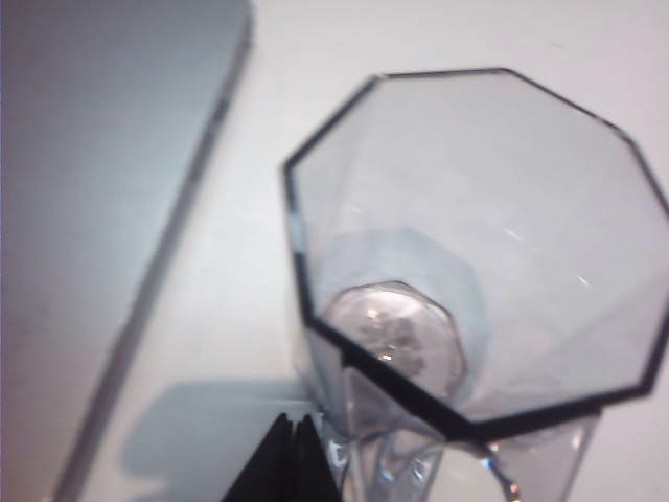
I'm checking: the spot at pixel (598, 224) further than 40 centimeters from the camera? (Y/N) N
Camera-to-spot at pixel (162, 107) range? 20 centimeters
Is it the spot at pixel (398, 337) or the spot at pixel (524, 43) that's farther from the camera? the spot at pixel (524, 43)
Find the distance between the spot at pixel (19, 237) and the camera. 17 centimeters
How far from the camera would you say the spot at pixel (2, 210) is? 17 centimeters
